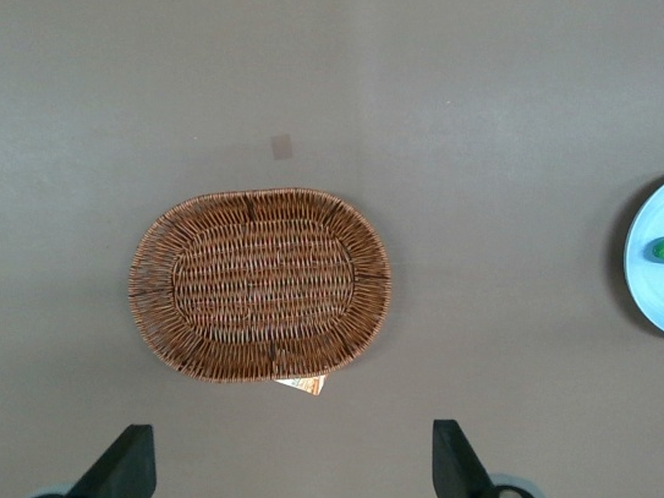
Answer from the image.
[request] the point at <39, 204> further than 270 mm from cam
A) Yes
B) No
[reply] A
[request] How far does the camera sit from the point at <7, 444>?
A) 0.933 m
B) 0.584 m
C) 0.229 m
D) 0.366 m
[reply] B
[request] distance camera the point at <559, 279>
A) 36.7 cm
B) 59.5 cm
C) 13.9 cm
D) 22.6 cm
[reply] B
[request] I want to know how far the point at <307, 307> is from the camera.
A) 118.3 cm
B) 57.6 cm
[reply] B
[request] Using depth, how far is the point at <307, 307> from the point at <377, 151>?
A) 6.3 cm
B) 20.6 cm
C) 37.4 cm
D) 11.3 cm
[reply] B
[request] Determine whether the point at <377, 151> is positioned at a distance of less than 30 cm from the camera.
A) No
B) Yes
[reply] A
